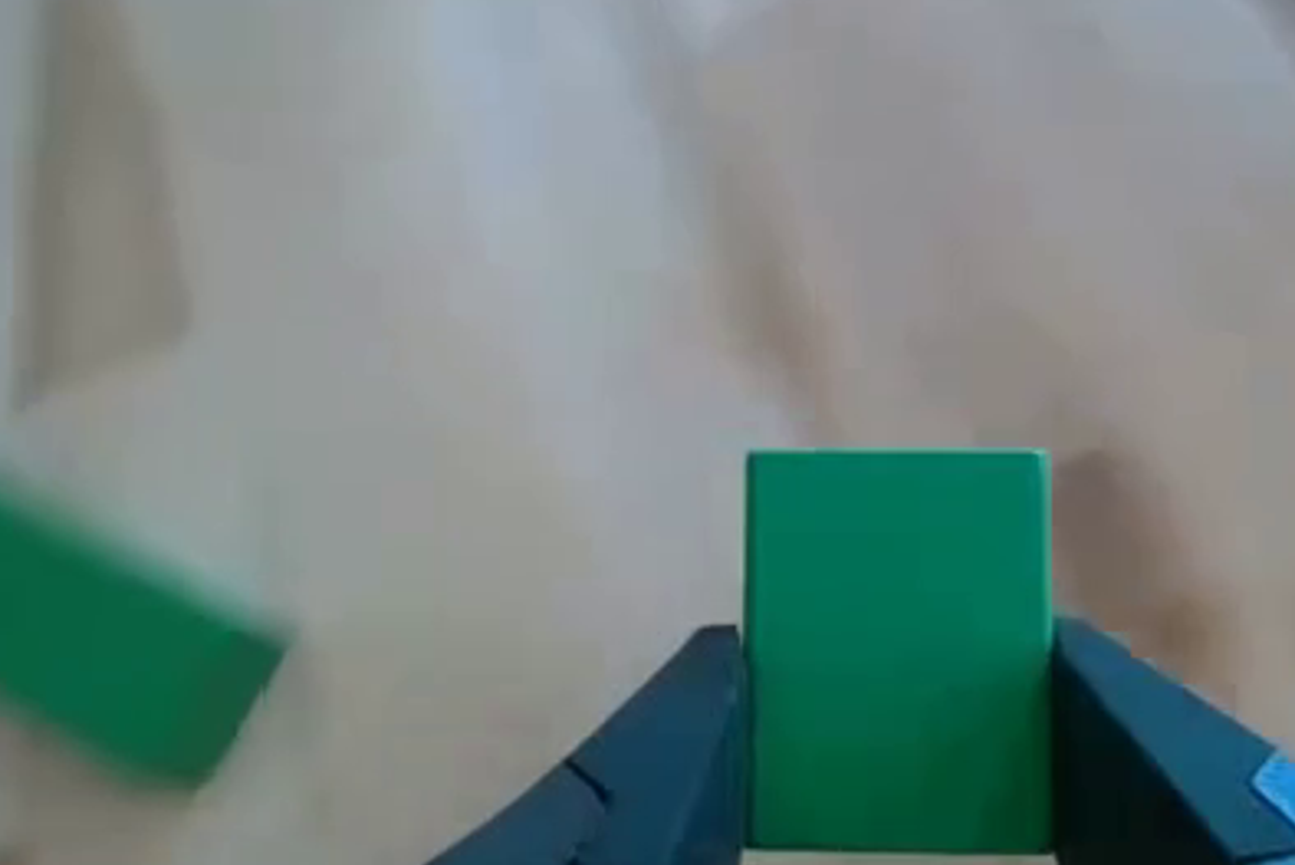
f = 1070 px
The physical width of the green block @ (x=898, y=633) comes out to 0.028 meters.
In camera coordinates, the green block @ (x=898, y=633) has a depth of 0.099 meters.
